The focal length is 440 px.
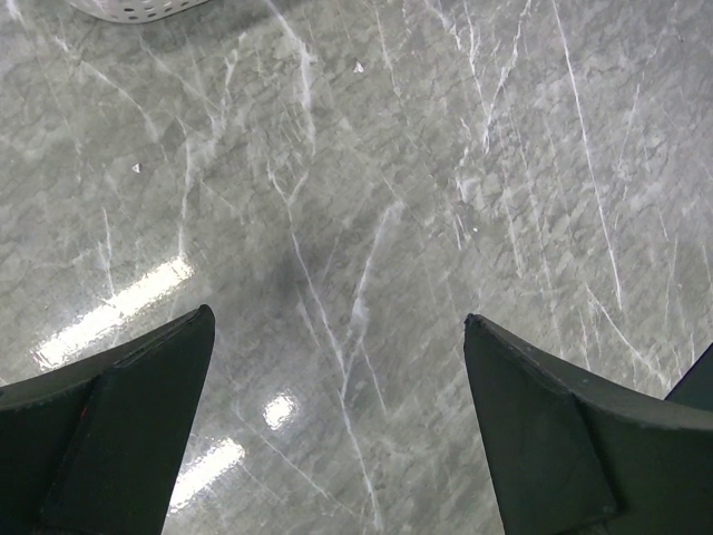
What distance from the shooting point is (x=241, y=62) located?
1.011ft

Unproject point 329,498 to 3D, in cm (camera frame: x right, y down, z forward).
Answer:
(-1.9, 16.6, 31.6)

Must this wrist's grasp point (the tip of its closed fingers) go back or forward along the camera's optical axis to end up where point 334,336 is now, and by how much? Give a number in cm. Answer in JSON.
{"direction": "forward", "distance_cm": 17.2}

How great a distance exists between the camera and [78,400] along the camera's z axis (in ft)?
0.254

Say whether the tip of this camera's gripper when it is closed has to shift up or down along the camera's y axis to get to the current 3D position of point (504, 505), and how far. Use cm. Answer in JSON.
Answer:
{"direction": "down", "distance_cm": 4.3}

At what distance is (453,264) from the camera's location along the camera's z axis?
0.355 meters

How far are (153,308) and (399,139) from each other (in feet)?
0.718

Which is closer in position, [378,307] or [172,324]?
[172,324]

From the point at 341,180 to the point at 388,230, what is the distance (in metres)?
0.052

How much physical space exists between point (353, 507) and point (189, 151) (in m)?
0.281

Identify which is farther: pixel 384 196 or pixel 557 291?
pixel 557 291

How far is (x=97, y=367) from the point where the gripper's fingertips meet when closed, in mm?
75

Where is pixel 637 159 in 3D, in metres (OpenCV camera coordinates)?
(0.279, -0.109, 0.425)

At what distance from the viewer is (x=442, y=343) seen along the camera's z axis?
0.349m

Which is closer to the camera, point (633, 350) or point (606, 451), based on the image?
point (606, 451)

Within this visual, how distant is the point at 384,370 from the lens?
1.093 feet

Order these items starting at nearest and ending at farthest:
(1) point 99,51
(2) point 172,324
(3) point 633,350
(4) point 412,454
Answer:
(2) point 172,324 < (1) point 99,51 < (4) point 412,454 < (3) point 633,350

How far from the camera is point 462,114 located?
0.364 metres

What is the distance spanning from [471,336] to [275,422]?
0.688ft

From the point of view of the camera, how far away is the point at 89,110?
0.277 metres

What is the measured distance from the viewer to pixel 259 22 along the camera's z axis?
313 millimetres

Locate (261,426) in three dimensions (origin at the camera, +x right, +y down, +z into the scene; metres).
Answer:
(-0.065, 0.109, 0.303)

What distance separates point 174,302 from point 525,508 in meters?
0.251

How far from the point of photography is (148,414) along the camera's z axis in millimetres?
104

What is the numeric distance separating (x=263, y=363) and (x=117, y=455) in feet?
0.711

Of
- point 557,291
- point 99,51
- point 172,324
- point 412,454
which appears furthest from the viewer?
point 557,291

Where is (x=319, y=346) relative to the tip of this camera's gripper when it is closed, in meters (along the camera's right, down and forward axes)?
(-0.020, 0.037, 0.169)
